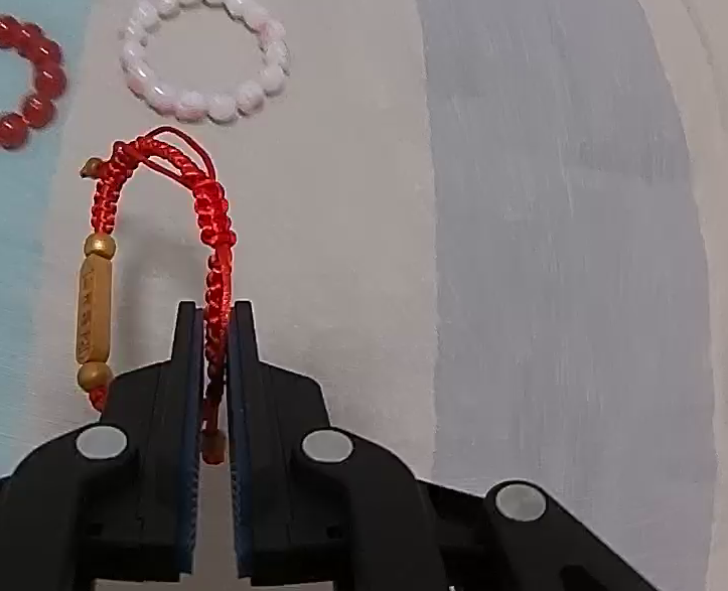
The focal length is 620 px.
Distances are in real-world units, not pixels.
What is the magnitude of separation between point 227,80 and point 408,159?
0.08 metres

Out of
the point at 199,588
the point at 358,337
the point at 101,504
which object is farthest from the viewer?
the point at 358,337

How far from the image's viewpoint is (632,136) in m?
0.28

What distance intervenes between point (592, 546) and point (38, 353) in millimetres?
192

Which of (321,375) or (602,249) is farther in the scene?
(602,249)

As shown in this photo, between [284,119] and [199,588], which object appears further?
[284,119]

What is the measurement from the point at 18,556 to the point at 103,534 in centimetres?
1.2

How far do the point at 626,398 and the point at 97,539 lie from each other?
0.24 meters

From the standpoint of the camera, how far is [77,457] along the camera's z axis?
0.07m

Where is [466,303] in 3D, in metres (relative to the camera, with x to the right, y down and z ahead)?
(0.040, 0.004, 0.242)

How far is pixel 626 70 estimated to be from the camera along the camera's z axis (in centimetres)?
29.4

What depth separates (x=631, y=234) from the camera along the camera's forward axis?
10.65 inches

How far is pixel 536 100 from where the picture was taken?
0.27 metres

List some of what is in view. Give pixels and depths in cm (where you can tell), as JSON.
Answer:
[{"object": "red cord bracelet", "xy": [159, 210]}, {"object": "striped bed", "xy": [506, 19], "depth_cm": 28.2}]

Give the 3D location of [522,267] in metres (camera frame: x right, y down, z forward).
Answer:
(0.066, -0.010, 0.252)

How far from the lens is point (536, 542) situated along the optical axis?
0.07m

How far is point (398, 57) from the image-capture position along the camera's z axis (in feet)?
0.85

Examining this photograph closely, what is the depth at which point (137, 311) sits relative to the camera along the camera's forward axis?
0.688 feet
